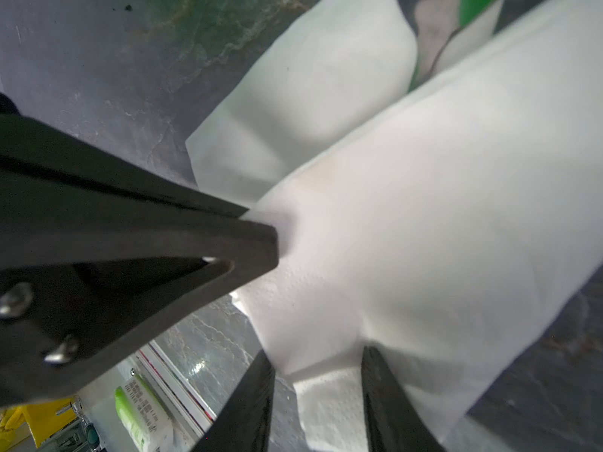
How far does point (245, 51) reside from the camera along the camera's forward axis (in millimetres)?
109

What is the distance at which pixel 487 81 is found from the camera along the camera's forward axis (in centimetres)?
5.7

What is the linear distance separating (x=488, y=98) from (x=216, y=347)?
20.2 centimetres

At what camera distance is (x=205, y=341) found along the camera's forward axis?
19.7 centimetres

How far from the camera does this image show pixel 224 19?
0.366 ft

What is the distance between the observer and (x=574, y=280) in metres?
0.060

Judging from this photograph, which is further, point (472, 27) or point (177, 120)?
point (177, 120)

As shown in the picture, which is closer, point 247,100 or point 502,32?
point 502,32

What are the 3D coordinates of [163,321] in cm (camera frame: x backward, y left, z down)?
(-9.0, 4.6, 3.0)

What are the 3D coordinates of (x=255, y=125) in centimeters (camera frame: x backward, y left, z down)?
(-11.4, 2.0, -4.2)

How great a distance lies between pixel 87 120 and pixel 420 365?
11.93 inches

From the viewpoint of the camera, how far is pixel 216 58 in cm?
12.0

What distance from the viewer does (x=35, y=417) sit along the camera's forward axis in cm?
61.4

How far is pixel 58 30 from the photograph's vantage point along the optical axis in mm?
227

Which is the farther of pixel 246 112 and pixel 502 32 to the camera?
pixel 246 112

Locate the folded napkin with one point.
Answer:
[440,234]

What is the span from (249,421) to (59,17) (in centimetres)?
32.1
